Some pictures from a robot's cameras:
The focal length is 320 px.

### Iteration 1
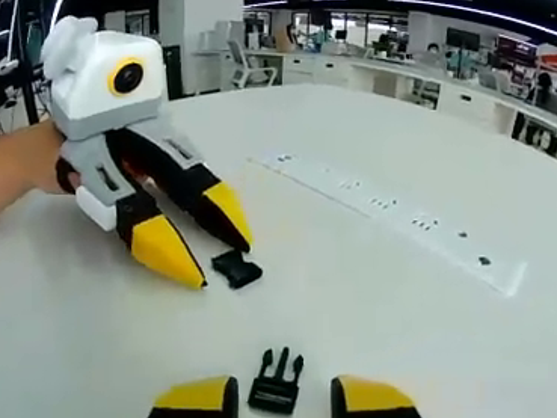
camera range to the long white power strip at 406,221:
24.6 cm

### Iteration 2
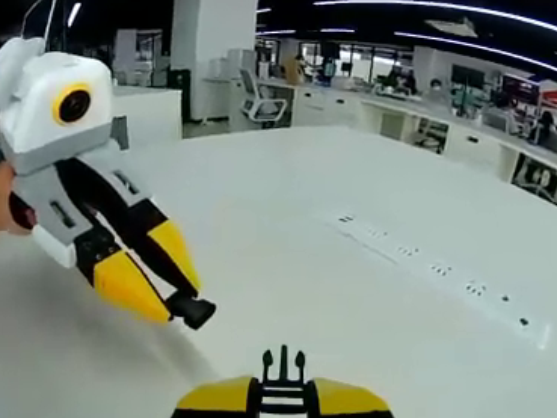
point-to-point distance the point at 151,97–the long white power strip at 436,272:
199.6 cm
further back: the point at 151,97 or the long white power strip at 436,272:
the point at 151,97

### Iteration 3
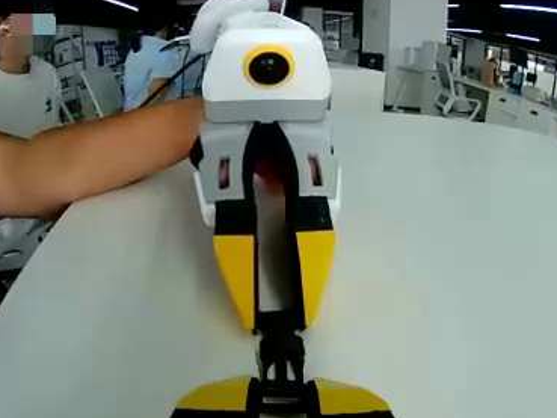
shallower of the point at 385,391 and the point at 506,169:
the point at 385,391
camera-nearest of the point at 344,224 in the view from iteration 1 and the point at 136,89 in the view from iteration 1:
the point at 136,89 in the view from iteration 1
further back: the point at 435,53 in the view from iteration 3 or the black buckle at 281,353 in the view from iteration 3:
the point at 435,53 in the view from iteration 3
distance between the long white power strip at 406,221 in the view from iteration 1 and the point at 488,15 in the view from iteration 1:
577.1 cm
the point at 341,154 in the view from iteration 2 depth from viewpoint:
65.8 cm
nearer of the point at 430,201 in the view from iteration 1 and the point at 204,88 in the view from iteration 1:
the point at 430,201 in the view from iteration 1
